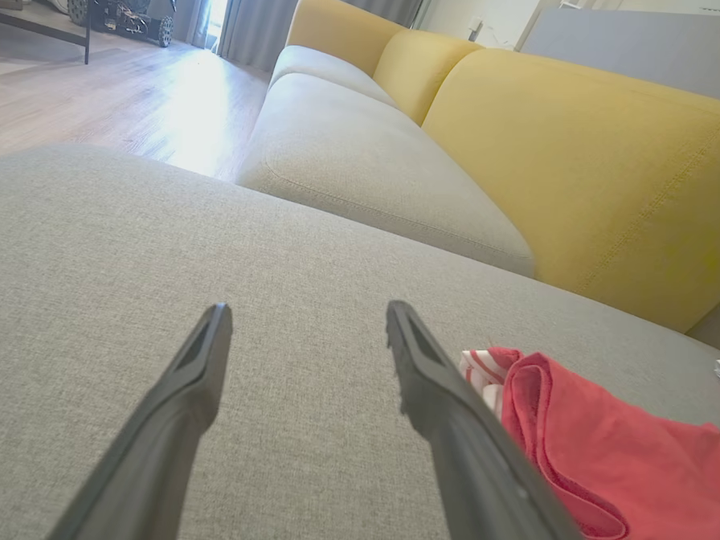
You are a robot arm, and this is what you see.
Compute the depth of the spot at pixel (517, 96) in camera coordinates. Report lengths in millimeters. 1075mm
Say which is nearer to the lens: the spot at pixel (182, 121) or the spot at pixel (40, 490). the spot at pixel (40, 490)
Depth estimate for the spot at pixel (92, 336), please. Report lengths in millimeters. 193mm
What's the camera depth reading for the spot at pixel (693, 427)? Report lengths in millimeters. 305mm
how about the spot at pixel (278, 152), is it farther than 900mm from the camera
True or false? false
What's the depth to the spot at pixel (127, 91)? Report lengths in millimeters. 1654mm
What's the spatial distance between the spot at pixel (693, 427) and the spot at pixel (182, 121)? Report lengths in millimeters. 1796mm
